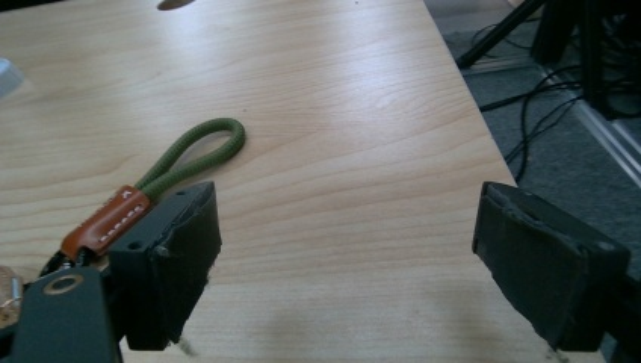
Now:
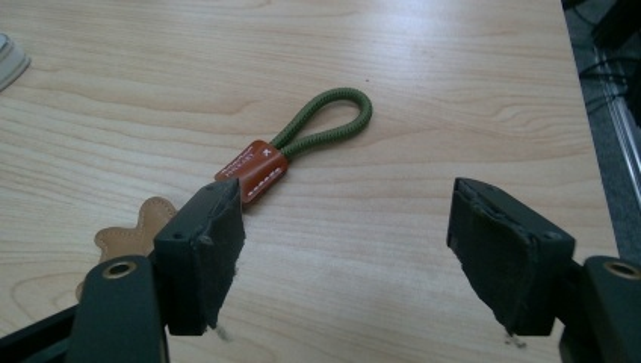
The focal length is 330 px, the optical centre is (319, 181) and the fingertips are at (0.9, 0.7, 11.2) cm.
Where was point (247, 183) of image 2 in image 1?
[101, 228]
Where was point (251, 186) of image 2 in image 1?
[105, 231]
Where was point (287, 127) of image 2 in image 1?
[154, 167]
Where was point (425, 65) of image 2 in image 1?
[301, 84]
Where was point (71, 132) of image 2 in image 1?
out of view
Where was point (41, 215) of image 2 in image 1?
out of view
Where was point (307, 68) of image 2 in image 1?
[187, 115]
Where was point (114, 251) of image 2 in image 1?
out of view
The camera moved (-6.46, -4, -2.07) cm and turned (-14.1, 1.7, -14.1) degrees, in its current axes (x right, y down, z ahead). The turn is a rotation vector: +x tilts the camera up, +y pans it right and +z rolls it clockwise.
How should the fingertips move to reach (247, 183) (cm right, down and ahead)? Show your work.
In image 1: (101, 228)
Lens distortion: small
With the camera's turn undone = (101, 228) rotated by (14.1, -1.7, 14.1) degrees = (88, 89)
Disparity in x = 88 - 247 = -159 px
Pixels from centre = 88 - 319 = -231 px
Depth = (focal length * move right - pixels from centre * move ahead) / disparity = (330 * (-6.46) - (-231) * (-2.07)) / (-159) = (-2131.8 - 478.17) / (-159) = -2609.97 / (-159) = 16.4 cm
Right of the camera = (x - centre x) * depth / focal length = (247 - 319) * 16.4 / 330 = -3.6 cm
Down from the camera = (y - centre y) * depth / focal length = (183 - 181) * 16.4 / 330 = 0.1 cm
Offset = (right, down, depth) - fingertips = (-3.6, 0.1, 16.4) - (0.9, 0.7, 11.2) = (-4.5, -0.6, 5.2) cm
Would closing now pinch that exact spot? no
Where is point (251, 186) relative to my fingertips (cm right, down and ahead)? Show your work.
In image 1: (105, 231)
Lens distortion: small
With the camera's turn undone = (105, 231) rotated by (14.1, -1.7, 14.1) degrees = (92, 94)
Disparity in x = 92 - 251 = -159 px
Pixels from centre = 92 - 319 = -227 px
Depth = (focal length * move right - pixels from centre * move ahead) / disparity = (330 * (-6.46) - (-227) * (-2.07)) / (-159) = (-2131.8 - 469.89) / (-159) = -2601.69 / (-159) = 16.4 cm
Right of the camera = (x - centre x) * depth / focal length = (251 - 319) * 16.4 / 330 = -3.4 cm
Down from the camera = (y - centre y) * depth / focal length = (186 - 181) * 16.4 / 330 = 0.2 cm
Offset = (right, down, depth) - fingertips = (-3.4, 0.2, 16.4) - (0.9, 0.7, 11.2) = (-4.3, -0.5, 5.2) cm
Would closing now pinch that exact spot? no
